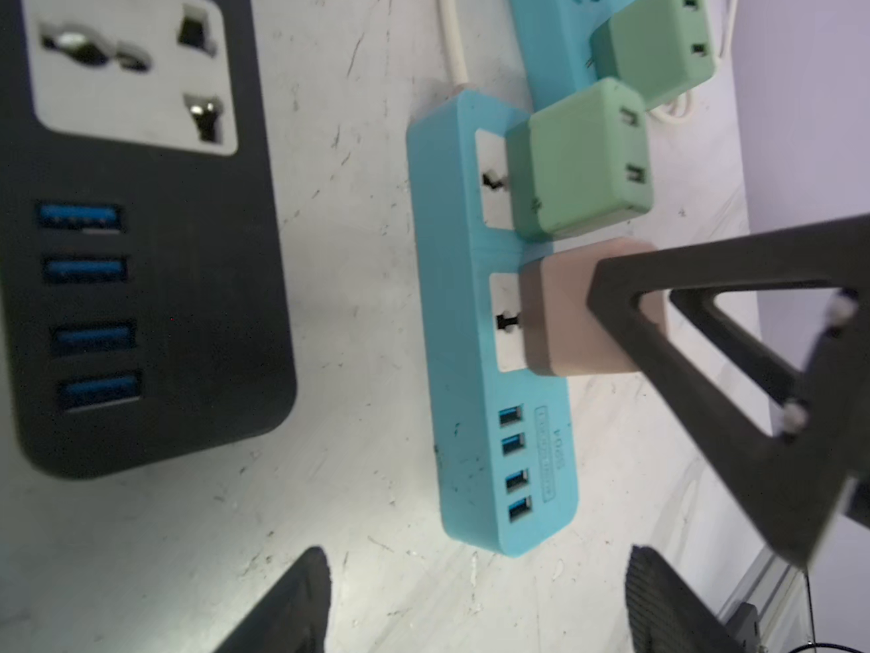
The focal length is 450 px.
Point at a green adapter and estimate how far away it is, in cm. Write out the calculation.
Location: (654, 48)
Opposite edges: (633, 2), (684, 91)
Apparent size = √((684 − 633)² + (91 − 2)²) = 103 px
Actual size ≈ 4.4 cm
Distance from the camera = focal length × actual size / apparent size = 450 × 4.4 / 103 = 19.2 cm
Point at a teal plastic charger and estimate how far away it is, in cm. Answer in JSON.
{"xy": [499, 415], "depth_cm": 16.5}
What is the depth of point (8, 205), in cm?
7.9
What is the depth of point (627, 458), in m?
0.277
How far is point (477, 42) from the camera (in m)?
0.214
